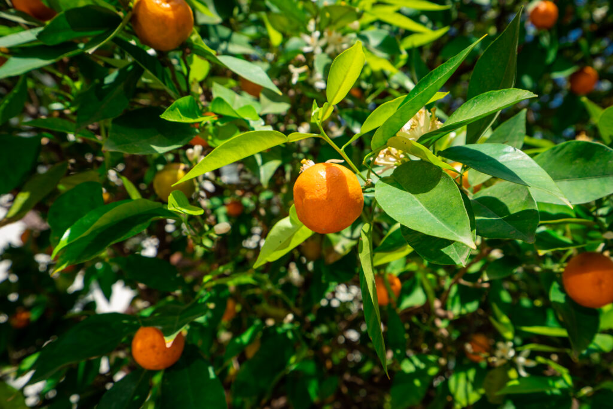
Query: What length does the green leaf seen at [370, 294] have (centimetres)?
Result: about 10.0 cm
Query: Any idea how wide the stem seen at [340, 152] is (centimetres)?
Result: about 0.3 cm
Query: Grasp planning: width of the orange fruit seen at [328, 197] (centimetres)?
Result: about 5.0 cm
